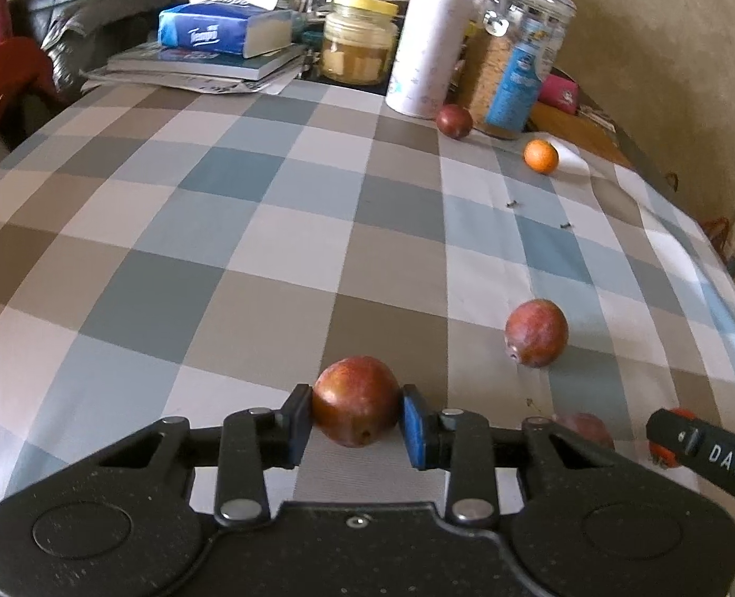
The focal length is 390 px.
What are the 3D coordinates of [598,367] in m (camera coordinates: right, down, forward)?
(0.148, 0.044, 0.219)

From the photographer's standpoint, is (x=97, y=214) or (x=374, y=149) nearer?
(x=97, y=214)

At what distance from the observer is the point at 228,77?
1.272 feet

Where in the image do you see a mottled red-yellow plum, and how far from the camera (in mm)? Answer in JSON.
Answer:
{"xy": [355, 400], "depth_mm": 134}

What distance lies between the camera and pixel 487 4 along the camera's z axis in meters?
0.300

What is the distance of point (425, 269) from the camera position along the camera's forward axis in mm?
241

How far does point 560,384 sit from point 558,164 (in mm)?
270

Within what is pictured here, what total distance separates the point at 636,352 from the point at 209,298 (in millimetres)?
283

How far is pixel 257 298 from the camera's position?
0.202 m

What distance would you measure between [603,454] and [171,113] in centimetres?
41.1

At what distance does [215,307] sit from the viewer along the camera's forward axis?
19.2 cm

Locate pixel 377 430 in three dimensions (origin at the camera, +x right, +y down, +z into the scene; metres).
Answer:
(0.004, 0.048, 0.136)

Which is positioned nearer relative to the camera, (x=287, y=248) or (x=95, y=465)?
(x=95, y=465)

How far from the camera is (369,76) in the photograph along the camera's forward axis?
41.9 cm

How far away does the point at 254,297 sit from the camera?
0.201 metres

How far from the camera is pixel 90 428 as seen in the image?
0.446ft

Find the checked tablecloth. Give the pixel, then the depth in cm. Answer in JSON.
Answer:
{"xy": [251, 211], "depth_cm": 24.5}

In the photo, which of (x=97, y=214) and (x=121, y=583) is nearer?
(x=121, y=583)

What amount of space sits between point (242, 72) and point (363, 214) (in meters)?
0.271
